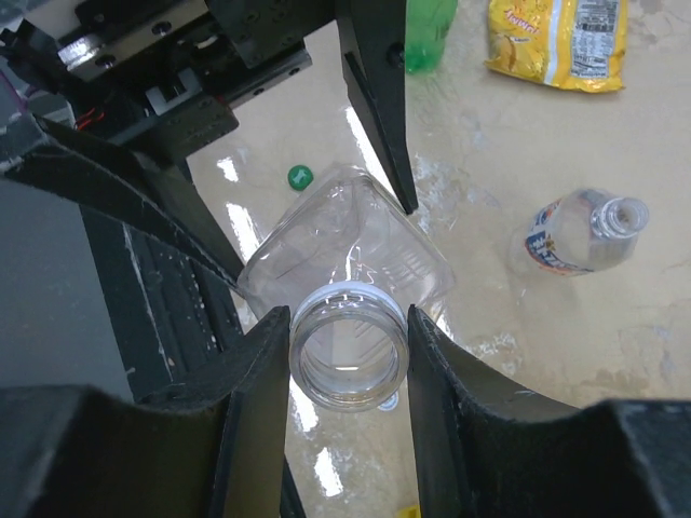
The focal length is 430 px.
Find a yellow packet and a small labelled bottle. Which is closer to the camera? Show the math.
Yellow packet: at (559, 43), depth ≈ 51.2 cm
Small labelled bottle: at (581, 234), depth ≈ 34.0 cm
Comparison: 34.0 < 51.2
Answer: small labelled bottle
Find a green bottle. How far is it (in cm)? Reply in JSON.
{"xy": [430, 16], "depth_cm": 42.6}
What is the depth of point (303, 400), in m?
0.491
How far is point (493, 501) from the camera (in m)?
0.063
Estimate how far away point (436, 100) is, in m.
0.526
